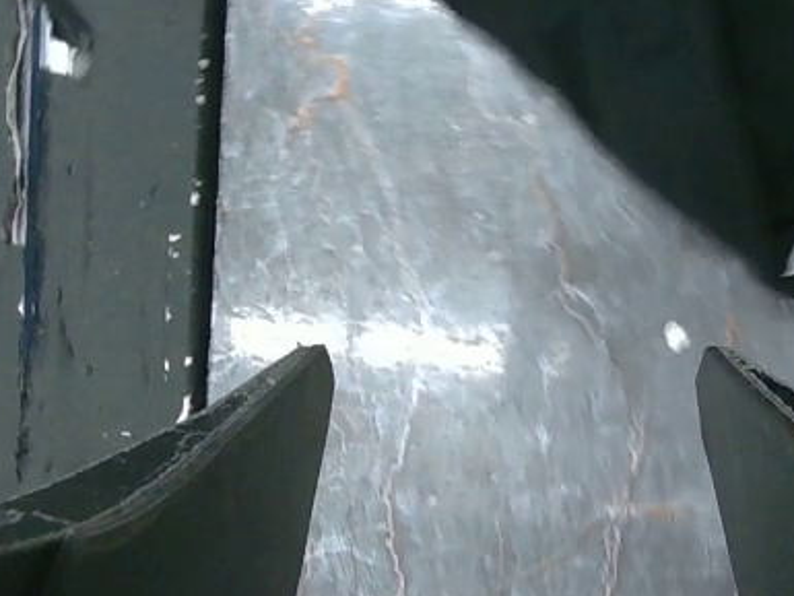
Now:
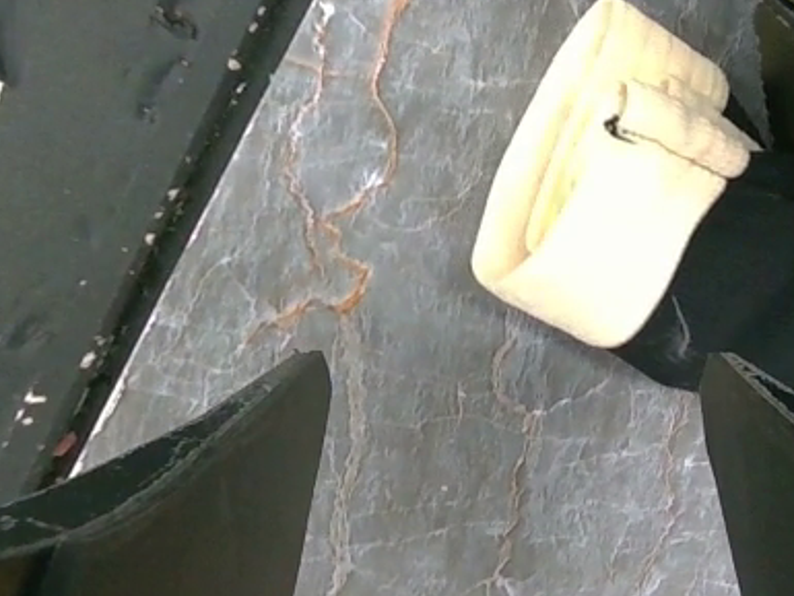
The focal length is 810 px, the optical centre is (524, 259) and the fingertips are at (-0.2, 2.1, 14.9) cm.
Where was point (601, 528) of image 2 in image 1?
[648, 212]
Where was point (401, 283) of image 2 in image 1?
[370, 58]
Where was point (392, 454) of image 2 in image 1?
[423, 199]
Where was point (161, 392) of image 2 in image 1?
[245, 207]
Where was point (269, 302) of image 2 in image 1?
[287, 112]
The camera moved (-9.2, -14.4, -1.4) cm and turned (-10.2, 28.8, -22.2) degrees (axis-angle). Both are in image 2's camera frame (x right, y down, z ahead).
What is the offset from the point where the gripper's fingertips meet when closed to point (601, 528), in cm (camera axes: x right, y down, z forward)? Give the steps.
Same point in image 1: (648, 212)
Lens distortion: small
With the camera's turn undone = (648, 212) rotated by (10.2, -28.8, 22.2) degrees = (275, 31)
Disparity in y = 31 - 528 = -497 px
Pixels from centre = 31 - 259 = -228 px
Depth = (focal length * move down - pixels from centre * move ahead) / disparity = (810 * (-14.4) - (-228) * (-1.4)) / (-497) = (-11664 - 319.2) / (-497) = -11983.2 / (-497) = 24.1 cm
Right of the camera = (x - centre x) * depth / focal length = (601 - 524) * 24.1 / 810 = 2.3 cm
Down from the camera = (y - centre y) * depth / focal length = (528 - 259) * 24.1 / 810 = 8.0 cm
Offset = (right, down, depth) - fingertips = (2.3, 8.0, 24.1) - (-0.2, 2.1, 14.9) = (2.5, 5.9, 9.2) cm
Between the fingers? no
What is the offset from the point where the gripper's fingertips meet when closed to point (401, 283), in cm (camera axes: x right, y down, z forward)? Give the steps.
Same point in image 1: (370, 58)
Lens distortion: small
With the camera's turn undone = (370, 58) rotated by (10.2, -28.8, 22.2) degrees = (-2, -331)
Disparity in y = -331 - 283 = -614 px
Pixels from centre = -331 - 259 = -590 px
Depth = (focal length * move down - pixels from centre * move ahead) / disparity = (810 * (-14.4) - (-590) * (-1.4)) / (-614) = (-11664 - 826) / (-614) = -12490 / (-614) = 20.3 cm
Right of the camera = (x - centre x) * depth / focal length = (401 - 524) * 20.3 / 810 = -3.1 cm
Down from the camera = (y - centre y) * depth / focal length = (283 - 259) * 20.3 / 810 = 0.6 cm
Offset = (right, down, depth) - fingertips = (-3.1, 0.6, 20.3) - (-0.2, 2.1, 14.9) = (-2.9, -1.5, 5.4) cm
Between the fingers? no
